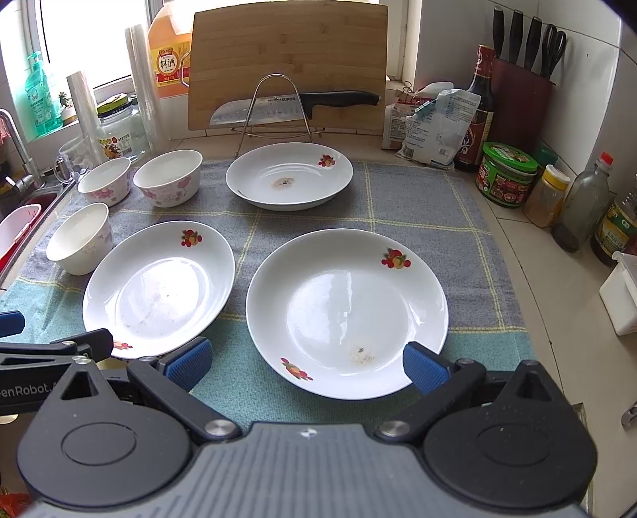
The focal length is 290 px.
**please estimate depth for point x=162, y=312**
28.4 cm.

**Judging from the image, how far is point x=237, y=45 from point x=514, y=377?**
58.6 cm.

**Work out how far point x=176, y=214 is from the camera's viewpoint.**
40.1 cm.

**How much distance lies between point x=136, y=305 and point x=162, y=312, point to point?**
3.8 cm.

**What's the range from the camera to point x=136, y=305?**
29.0 cm.

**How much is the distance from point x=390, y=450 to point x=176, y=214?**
42.7 cm.

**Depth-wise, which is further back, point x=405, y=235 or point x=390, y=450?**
Point x=405, y=235.

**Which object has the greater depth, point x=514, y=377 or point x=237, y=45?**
Point x=237, y=45.

